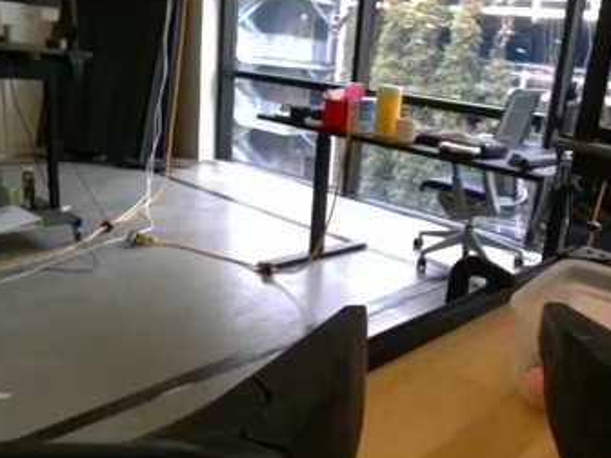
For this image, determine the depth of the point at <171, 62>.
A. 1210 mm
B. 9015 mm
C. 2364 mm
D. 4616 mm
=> D
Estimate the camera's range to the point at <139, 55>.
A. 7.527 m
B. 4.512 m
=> B
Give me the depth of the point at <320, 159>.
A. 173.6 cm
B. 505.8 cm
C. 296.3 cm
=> C
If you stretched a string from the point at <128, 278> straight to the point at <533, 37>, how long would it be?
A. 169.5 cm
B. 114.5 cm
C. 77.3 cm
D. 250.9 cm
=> D
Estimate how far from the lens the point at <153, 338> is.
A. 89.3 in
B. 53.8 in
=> A
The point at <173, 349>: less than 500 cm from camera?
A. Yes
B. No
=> A
